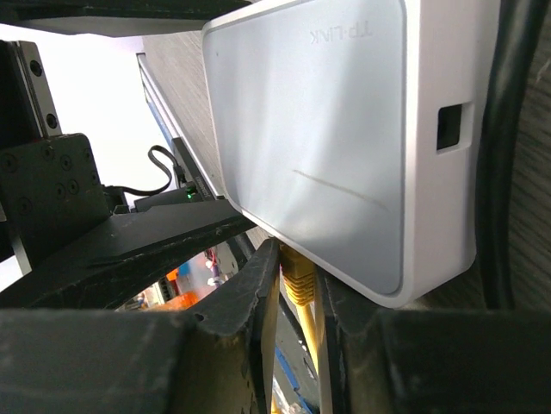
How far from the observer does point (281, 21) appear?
0.290 ft

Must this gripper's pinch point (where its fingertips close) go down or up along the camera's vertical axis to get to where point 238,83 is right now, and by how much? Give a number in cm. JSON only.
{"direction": "up", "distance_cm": 5.6}

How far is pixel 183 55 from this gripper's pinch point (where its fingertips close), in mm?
230

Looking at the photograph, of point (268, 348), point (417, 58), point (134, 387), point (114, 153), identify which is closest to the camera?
point (134, 387)

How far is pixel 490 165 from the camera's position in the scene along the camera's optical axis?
0.228 feet

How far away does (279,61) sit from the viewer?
3.72 inches

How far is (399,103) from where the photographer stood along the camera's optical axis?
0.212ft

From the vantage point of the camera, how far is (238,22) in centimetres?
10.8

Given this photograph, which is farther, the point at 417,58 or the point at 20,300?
the point at 20,300

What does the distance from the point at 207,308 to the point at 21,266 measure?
89 millimetres

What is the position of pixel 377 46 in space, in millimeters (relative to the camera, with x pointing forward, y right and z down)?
(65, 18, -29)

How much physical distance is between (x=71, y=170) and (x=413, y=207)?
0.456ft

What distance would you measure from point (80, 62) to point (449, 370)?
0.626 metres

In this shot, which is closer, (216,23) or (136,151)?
(216,23)

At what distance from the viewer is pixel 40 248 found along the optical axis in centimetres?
13.6

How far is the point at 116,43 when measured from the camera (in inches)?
21.67

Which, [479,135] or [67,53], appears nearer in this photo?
[479,135]

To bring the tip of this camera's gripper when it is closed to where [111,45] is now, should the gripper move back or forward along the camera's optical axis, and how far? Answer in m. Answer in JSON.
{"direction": "forward", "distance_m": 0.400}

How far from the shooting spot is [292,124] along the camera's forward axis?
9.7cm

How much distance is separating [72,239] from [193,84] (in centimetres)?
19.7

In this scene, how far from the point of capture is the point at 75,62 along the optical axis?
1.769 feet

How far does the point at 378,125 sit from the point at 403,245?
0.025 metres

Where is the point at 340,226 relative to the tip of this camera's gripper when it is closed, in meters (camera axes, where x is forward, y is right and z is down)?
(-0.059, 0.007, -0.013)

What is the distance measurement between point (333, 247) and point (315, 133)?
29mm

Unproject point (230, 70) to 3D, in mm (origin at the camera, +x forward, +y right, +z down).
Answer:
(121, -14, -44)

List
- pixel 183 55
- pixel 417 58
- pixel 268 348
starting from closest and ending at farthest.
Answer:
pixel 417 58, pixel 268 348, pixel 183 55

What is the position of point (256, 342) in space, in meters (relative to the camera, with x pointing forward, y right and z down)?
(0.069, -0.003, 0.025)
